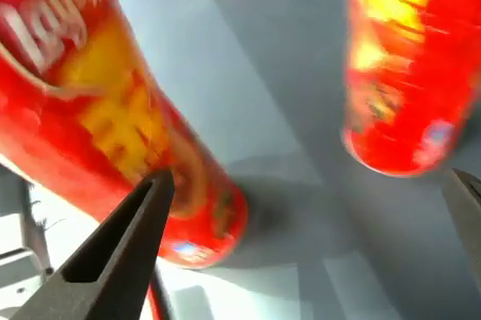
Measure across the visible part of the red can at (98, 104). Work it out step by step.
Physical span ~ 5.6 cm
Edge pixels: (49, 189), (135, 43)
Apparent span = sqrt((135 - 49)**2 + (189 - 43)**2) = 169 px
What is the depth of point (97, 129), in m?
0.108
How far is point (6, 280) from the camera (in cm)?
41.1
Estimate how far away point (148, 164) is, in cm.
13.0
